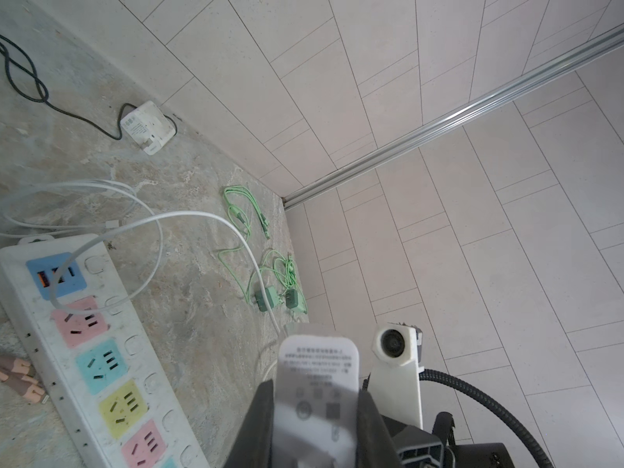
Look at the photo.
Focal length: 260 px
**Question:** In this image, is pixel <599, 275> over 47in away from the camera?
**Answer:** no

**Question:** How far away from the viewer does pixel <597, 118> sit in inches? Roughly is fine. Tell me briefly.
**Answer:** I'd say 25in.

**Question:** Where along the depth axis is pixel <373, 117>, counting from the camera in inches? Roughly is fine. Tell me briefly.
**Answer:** Pixel <373, 117> sits about 27in away.

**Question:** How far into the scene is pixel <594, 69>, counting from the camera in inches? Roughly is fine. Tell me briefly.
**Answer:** The camera is 26in from pixel <594, 69>.

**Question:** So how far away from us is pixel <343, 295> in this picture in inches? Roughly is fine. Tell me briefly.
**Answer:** Pixel <343, 295> sits about 31in away.

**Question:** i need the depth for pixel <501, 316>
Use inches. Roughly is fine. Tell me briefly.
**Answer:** 24in, roughly.

